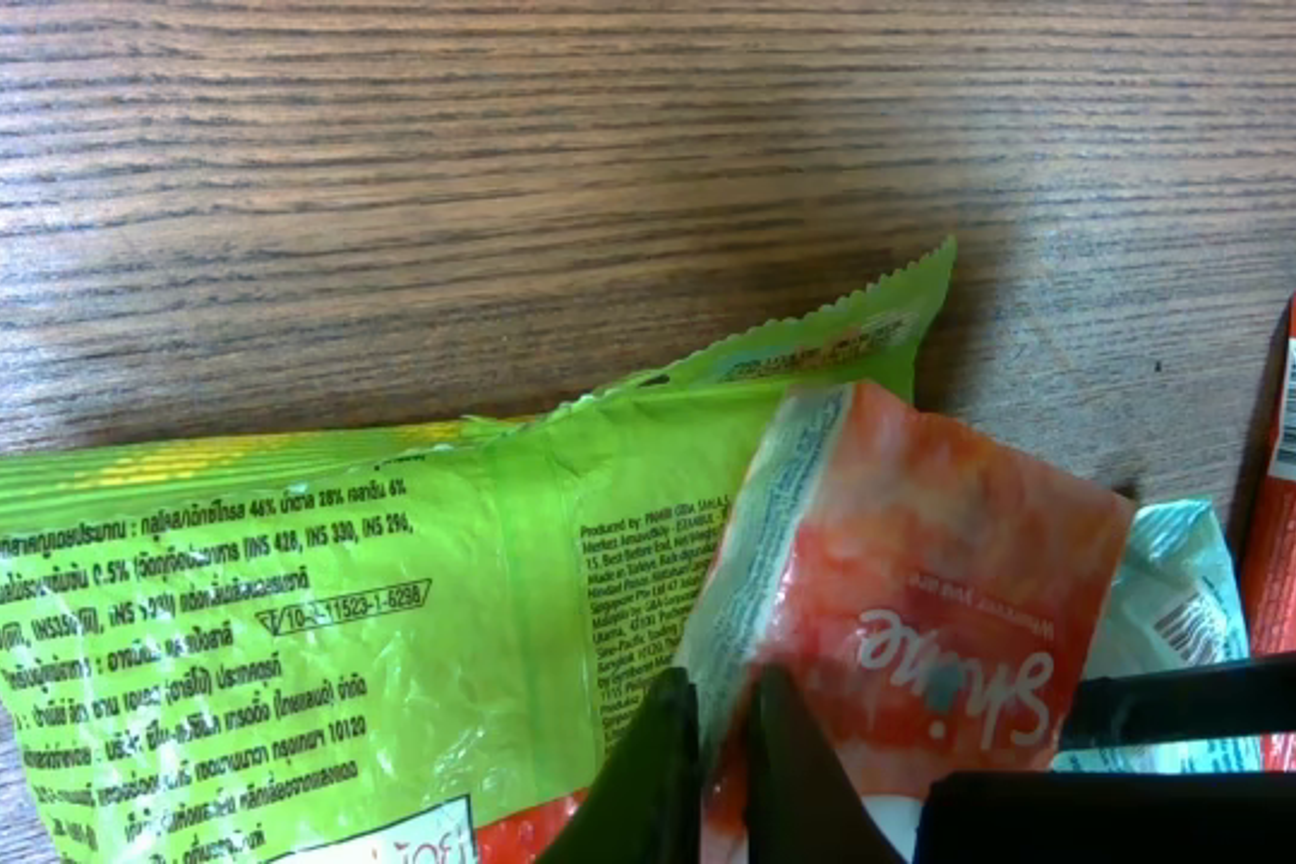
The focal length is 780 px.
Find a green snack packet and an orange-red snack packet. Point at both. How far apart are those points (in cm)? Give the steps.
Green snack packet: pixel (320, 663), depth ≈ 9.5 cm
Orange-red snack packet: pixel (922, 550), depth ≈ 10.2 cm
Offset across the image ≈ 7.7 cm
Depth offset = 10.2 - 9.5 = 0.7 cm
Distance = √(offset across the image² + depth offset²) = √(7.7² + 0.7²) = 7.7 cm
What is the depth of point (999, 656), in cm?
10.4
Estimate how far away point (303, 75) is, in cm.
10.7
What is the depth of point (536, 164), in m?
0.12
